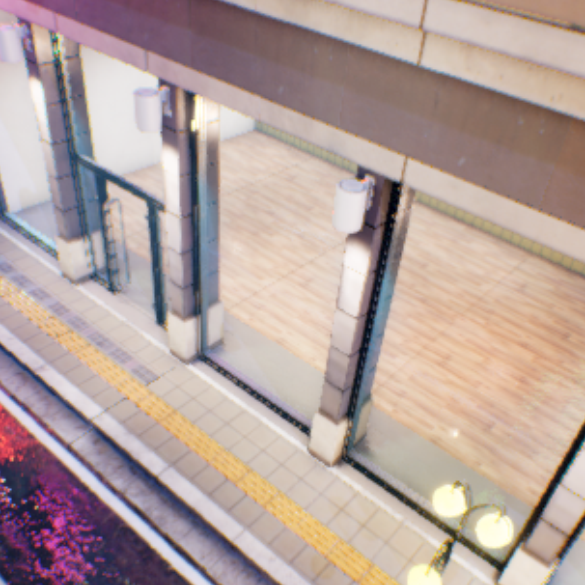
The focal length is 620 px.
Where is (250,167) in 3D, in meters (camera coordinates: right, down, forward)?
(-1.01, -2.99, 15.51)

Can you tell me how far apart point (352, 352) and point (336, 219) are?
1893 mm

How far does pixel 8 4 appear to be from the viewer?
876 cm

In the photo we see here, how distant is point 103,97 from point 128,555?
31.4 feet

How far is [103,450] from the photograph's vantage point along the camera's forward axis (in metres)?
8.40

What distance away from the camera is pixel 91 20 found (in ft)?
25.3

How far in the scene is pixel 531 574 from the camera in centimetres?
650

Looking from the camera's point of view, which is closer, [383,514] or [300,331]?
[383,514]

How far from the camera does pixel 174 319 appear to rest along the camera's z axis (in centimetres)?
931

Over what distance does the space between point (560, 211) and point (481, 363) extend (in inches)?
230

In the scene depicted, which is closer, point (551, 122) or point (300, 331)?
point (551, 122)

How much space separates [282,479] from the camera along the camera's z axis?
7997mm

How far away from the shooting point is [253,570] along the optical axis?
7.12 meters

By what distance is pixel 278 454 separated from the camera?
8334 millimetres

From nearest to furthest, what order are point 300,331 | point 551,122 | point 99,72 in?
point 551,122 → point 300,331 → point 99,72

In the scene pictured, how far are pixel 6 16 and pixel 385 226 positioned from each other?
8.64 meters

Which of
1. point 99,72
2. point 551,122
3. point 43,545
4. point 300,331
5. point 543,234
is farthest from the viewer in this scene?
point 99,72

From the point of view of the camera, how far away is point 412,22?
480 centimetres

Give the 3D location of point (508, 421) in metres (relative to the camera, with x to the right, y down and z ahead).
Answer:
(3.30, 2.00, 9.19)

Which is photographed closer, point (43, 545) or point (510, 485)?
point (43, 545)

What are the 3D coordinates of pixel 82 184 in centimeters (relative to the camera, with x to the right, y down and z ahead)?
(-340, -170, 1032)

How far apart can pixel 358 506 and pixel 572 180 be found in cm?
491

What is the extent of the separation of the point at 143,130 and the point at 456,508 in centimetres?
528
